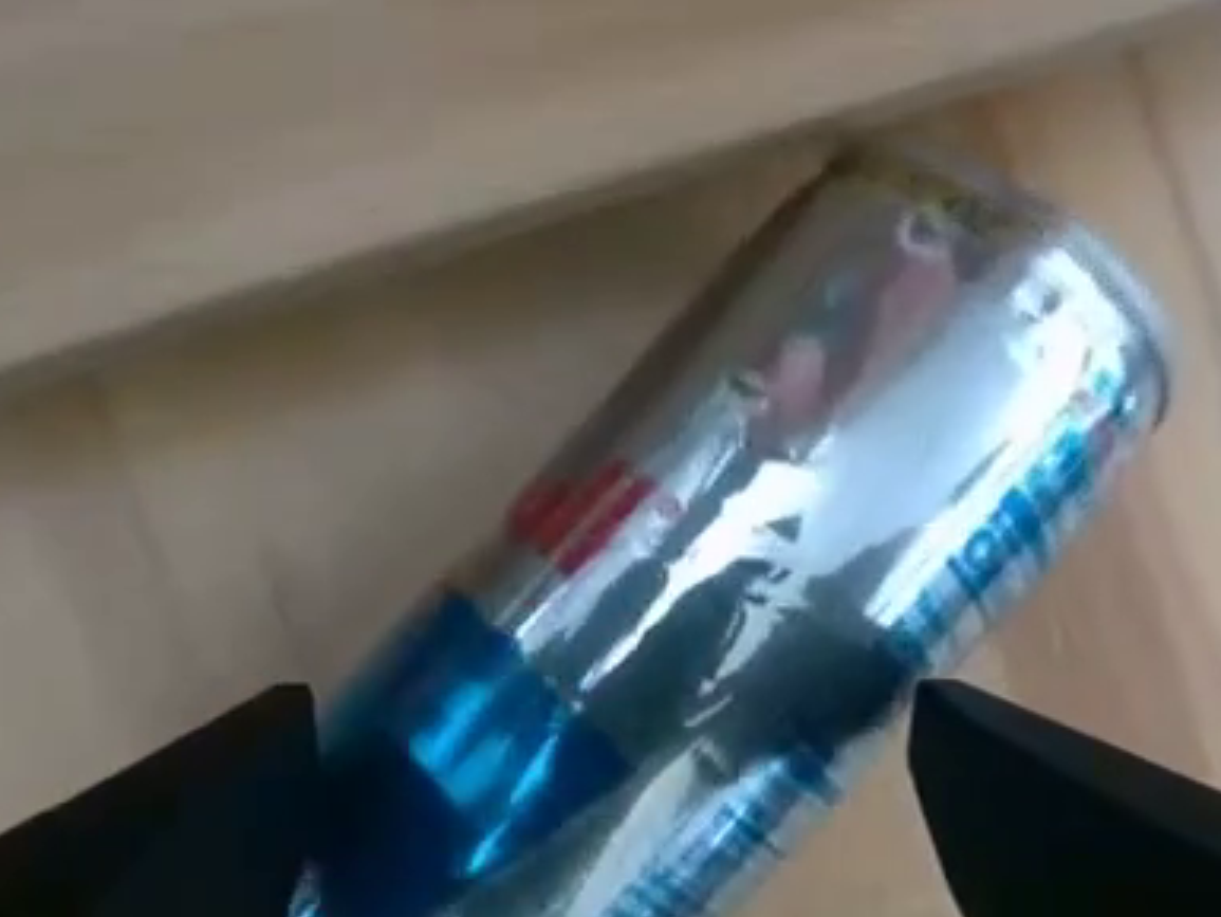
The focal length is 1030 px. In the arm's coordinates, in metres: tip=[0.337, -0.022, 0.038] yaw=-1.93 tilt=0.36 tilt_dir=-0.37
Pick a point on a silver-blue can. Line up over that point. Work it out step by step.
Silver-blue can: at (743, 569)
Going straight down, the gripper lands at: (629, 719)
Gap right in the picture ≈ 0.011 m
Gap up in the picture ≈ 0.016 m
Picture right, in the arm's axes = (cos(yaw), sin(yaw)) = (cos(-1.93), sin(-1.93)) = (-0.352, -0.936)
Picture up, in the arm's axes = (-sin(yaw), cos(yaw)) = (0.936, -0.352)
Move = gap right × picture right + gap up × picture up = 0.011 × (-0.352, -0.936) + 0.016 × (0.936, -0.352) = (0.011, -0.016) m
New position = tip + move = (0.337, -0.022) + (0.011, -0.016) = (0.348, -0.038) m
Distance to move = √(0.011² + (-0.016)²) = 0.019 m
Lined up before moving (within 0.02 m)? 0.019 < 0.02, so yes
